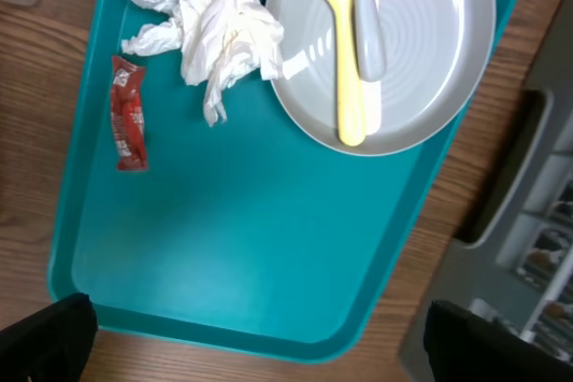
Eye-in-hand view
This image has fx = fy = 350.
**How far ahead, along the approach direction, is the small red packet near 129,74 from the gripper fingers? A rough figure will do. Write numbers in words.**
Twenty centimetres

**What direction, left or right, puts the gripper in line with the small red packet near 129,74?**
Left

**To have my jaws aim straight at the small red packet near 129,74, which way in my camera view: up or down?**
Up

